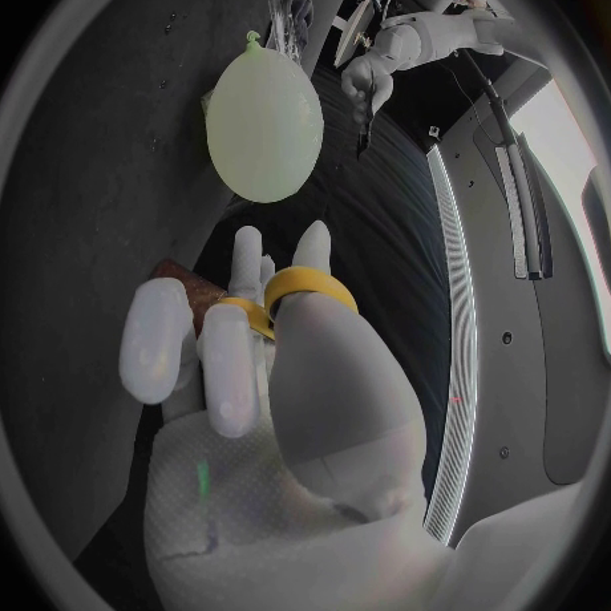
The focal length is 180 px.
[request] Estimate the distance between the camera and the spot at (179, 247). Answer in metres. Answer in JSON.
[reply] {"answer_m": 0.25}
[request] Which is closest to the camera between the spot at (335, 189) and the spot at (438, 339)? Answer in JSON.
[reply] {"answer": "spot at (335, 189)"}
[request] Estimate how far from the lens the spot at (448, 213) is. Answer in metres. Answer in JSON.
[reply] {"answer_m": 1.51}
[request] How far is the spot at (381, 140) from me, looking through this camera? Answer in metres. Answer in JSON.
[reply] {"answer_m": 1.49}
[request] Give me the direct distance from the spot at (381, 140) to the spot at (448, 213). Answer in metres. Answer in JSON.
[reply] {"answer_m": 0.95}
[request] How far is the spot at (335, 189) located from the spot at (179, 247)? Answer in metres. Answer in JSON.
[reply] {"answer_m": 0.96}
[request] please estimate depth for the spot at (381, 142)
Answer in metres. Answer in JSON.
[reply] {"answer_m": 1.46}
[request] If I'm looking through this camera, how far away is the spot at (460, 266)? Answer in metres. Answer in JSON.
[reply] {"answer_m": 1.28}
